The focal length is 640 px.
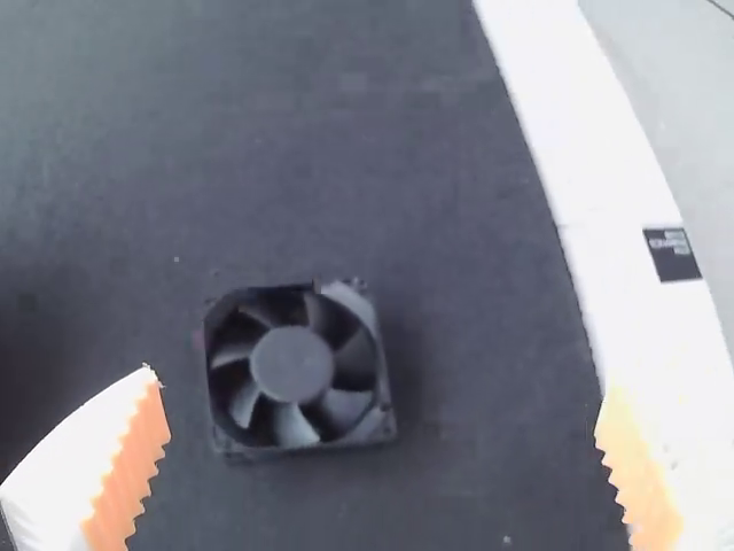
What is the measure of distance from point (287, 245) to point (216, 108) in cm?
12.6

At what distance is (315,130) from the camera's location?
1.397 feet

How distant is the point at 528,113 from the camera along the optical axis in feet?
1.534

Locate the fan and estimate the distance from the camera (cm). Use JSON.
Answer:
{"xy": [297, 367], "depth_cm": 31.7}

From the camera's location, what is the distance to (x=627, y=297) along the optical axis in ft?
1.310

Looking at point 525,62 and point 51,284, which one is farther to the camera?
point 525,62

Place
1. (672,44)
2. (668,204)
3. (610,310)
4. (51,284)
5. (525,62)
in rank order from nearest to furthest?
(51,284), (610,310), (668,204), (525,62), (672,44)

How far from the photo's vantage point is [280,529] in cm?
30.6

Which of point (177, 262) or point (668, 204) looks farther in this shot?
point (668, 204)

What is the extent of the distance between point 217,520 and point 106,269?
6.55 inches

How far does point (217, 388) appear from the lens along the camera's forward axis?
31.1cm

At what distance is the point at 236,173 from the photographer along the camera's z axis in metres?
0.401

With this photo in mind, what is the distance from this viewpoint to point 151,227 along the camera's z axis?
374mm

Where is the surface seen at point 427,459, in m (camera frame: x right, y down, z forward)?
(0.028, 0.093, 0.333)

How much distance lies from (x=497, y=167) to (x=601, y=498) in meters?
0.238

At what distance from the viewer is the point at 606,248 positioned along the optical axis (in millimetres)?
415

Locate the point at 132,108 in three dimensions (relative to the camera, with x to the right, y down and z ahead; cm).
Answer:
(-17.8, -13.3, 41.6)

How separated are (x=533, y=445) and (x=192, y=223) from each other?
0.807 ft
